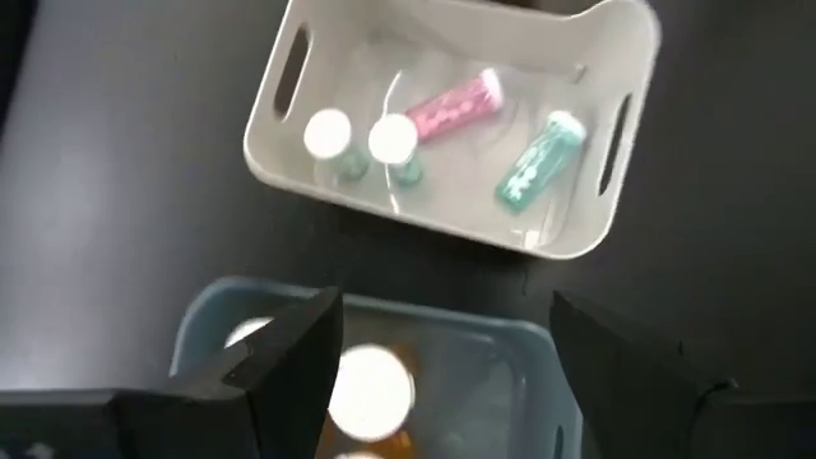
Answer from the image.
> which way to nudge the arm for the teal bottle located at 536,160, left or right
right
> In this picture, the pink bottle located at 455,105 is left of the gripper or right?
right
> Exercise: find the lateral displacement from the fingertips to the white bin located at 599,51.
right: 9.9 cm
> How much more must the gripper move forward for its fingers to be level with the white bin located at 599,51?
16.5 cm
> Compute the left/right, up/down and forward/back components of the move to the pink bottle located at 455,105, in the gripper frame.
right: 1.8 cm, then up: 4.2 cm, then forward: 18.7 cm
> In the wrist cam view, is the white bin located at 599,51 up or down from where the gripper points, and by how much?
up: 7.4 cm
